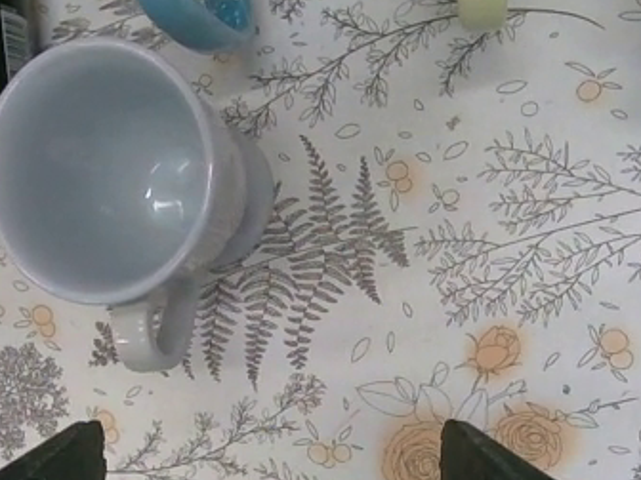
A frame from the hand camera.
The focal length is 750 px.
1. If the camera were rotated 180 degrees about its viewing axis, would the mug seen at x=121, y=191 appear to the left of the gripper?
No.
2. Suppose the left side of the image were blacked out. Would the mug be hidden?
Yes.
